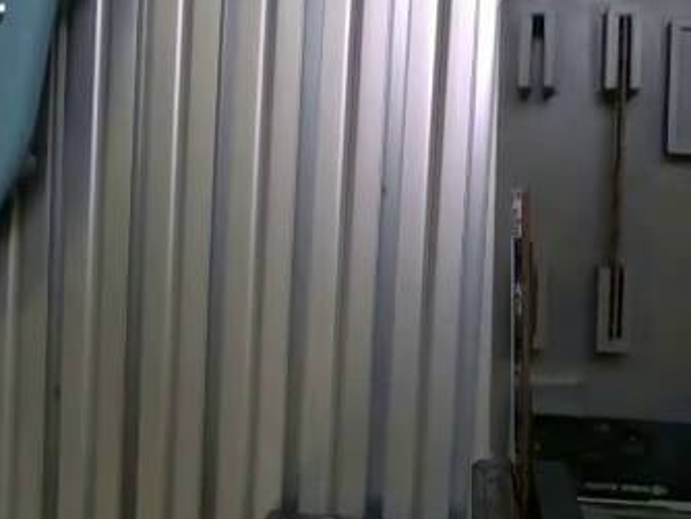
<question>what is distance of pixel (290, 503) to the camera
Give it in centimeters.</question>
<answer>Around 39.5 cm.</answer>
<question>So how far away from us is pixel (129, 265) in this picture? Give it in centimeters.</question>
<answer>Around 40.2 cm.</answer>
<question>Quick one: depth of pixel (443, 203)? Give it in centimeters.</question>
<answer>Around 36.7 cm.</answer>
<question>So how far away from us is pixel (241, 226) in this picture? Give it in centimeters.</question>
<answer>Around 38.8 cm.</answer>
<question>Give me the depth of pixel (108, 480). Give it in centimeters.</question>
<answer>Around 41.1 cm.</answer>
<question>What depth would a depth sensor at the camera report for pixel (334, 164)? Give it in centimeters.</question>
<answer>Around 37.6 cm.</answer>
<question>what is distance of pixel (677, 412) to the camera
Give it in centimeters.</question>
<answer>Around 34.6 cm.</answer>
